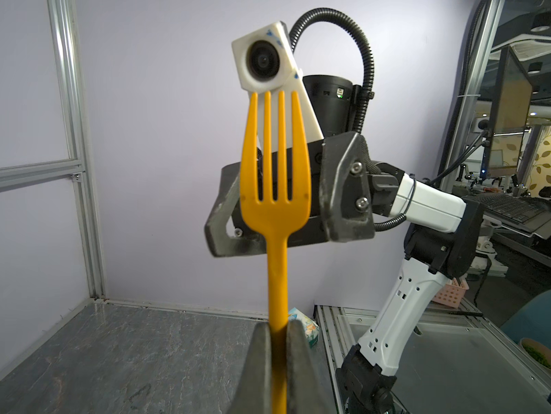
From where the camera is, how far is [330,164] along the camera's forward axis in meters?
0.12

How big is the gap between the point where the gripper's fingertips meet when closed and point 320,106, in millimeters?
196

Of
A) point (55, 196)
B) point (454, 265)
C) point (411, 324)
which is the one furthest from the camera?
point (55, 196)

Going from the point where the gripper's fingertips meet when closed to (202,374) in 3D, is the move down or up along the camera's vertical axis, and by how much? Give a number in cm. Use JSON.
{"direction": "down", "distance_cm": 30.7}

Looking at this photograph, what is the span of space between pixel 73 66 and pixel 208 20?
0.37 meters

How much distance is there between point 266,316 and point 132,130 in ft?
2.12

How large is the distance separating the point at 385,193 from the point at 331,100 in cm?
12.3

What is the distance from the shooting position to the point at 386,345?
421 millimetres

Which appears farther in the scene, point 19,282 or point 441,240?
point 19,282

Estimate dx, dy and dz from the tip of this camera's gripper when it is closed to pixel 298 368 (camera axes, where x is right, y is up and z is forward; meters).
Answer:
(0.008, 0.007, -0.029)

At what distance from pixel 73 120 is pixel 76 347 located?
21.25 inches

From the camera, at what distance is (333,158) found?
0.399 ft

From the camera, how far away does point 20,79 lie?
50.4 centimetres

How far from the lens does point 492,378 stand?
58.8 centimetres

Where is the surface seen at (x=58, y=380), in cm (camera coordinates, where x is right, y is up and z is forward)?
(-46.1, -34.2, 49.6)

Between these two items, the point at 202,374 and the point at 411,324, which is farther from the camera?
the point at 202,374

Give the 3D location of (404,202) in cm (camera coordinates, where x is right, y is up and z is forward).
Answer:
(18.7, 0.6, 34.0)

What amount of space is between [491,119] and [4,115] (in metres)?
0.99

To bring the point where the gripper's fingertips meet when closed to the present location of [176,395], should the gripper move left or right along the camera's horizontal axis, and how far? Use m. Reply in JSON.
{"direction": "left", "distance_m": 0.207}

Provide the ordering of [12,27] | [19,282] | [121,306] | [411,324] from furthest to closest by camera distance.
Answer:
[121,306] > [19,282] > [12,27] > [411,324]

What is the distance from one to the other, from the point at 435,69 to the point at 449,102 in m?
0.09

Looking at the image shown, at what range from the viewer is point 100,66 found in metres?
0.60

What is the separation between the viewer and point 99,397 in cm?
47.2

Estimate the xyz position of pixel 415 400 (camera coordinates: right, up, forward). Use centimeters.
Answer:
(31.0, -39.9, 52.4)

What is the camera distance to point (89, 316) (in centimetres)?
66.0

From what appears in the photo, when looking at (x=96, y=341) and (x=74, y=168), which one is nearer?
(x=96, y=341)

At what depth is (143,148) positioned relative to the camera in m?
0.66
